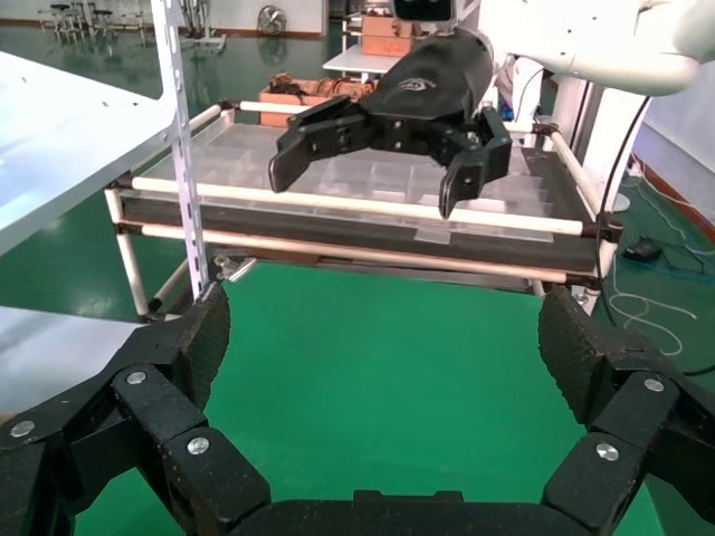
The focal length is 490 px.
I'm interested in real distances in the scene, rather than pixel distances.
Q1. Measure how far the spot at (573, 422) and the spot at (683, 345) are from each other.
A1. around 168.5 centimeters

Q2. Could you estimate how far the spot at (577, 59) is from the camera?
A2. around 54.8 centimeters

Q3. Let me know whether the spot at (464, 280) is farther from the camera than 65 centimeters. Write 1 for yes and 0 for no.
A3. 1

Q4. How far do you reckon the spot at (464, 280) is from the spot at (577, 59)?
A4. around 61.7 centimeters

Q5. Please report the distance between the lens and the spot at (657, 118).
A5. around 333.3 centimeters

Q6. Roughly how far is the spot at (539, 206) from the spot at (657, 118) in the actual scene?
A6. around 297.6 centimeters

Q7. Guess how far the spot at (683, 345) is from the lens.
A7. around 192.3 centimeters

